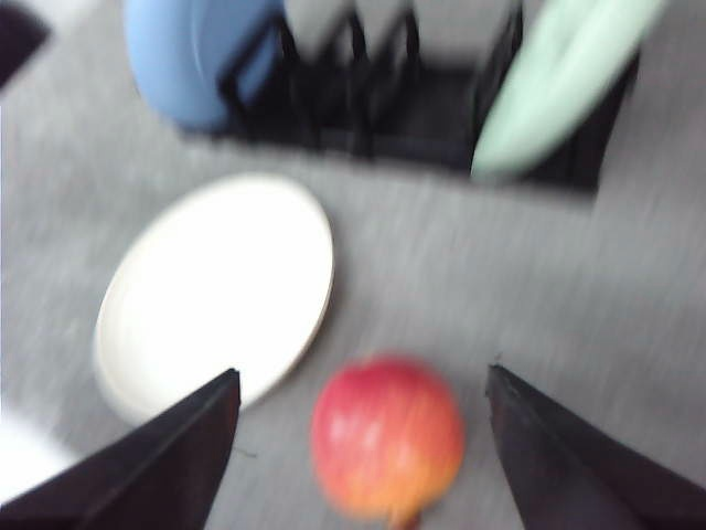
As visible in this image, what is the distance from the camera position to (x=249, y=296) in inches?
15.05

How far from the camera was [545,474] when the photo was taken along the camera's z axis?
0.093 metres

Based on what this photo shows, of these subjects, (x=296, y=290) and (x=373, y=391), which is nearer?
(x=373, y=391)

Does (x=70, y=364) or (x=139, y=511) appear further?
(x=70, y=364)

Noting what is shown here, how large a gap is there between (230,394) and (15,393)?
0.415m

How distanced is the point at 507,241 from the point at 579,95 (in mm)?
118

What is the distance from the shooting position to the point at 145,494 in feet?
0.261

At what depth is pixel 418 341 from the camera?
31.6 cm

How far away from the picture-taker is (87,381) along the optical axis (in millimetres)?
402

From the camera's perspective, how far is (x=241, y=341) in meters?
0.363

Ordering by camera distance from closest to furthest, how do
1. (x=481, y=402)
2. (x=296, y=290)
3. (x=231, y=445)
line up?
1. (x=231, y=445)
2. (x=481, y=402)
3. (x=296, y=290)

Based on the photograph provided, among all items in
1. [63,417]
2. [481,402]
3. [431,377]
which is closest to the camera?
[431,377]

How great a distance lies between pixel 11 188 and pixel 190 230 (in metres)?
0.312

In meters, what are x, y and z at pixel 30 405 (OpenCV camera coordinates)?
(-0.274, 0.117, 0.412)

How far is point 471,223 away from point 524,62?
12.1 centimetres

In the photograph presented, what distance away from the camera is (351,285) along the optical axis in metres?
0.355

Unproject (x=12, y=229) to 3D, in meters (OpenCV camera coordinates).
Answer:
(-0.381, -0.038, 0.545)

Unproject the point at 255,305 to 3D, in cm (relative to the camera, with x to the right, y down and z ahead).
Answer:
(-8.1, 3.1, 37.5)

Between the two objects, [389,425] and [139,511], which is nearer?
[139,511]

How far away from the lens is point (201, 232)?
0.433 meters

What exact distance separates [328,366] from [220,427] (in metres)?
0.225

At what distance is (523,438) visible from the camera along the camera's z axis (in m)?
0.101

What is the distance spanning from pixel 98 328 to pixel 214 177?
166 millimetres
